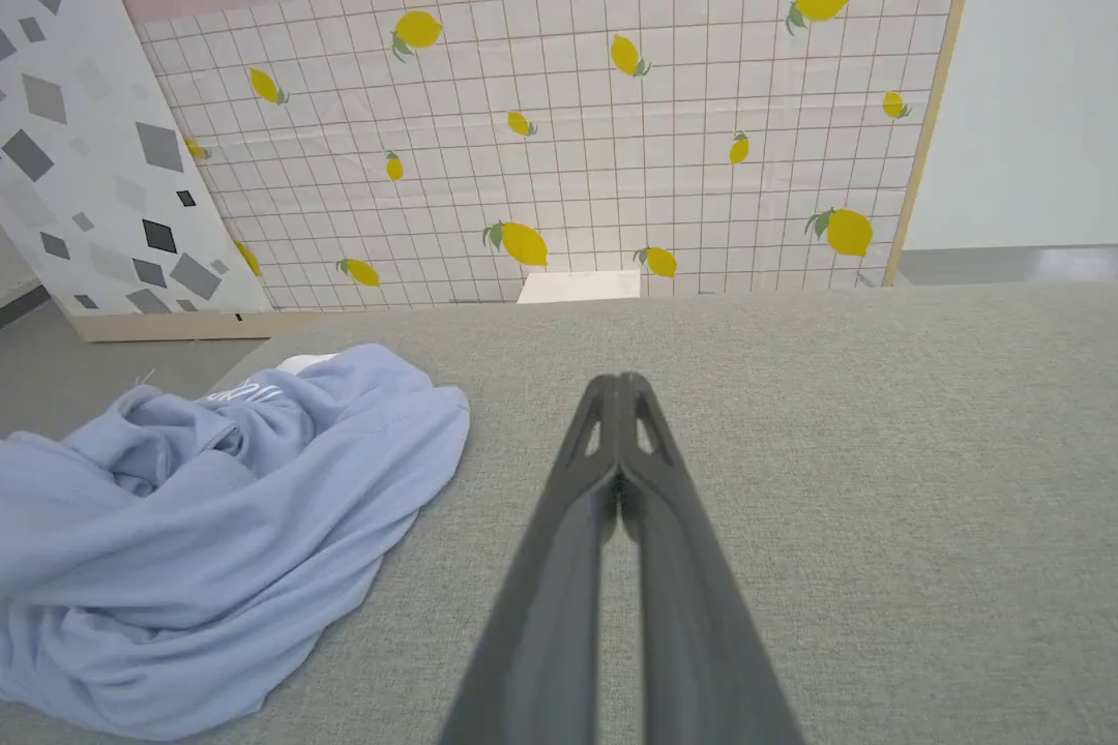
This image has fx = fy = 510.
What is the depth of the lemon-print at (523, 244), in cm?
92.0
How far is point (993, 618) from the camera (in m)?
0.200
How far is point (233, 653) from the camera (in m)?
0.192
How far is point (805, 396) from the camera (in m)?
0.313
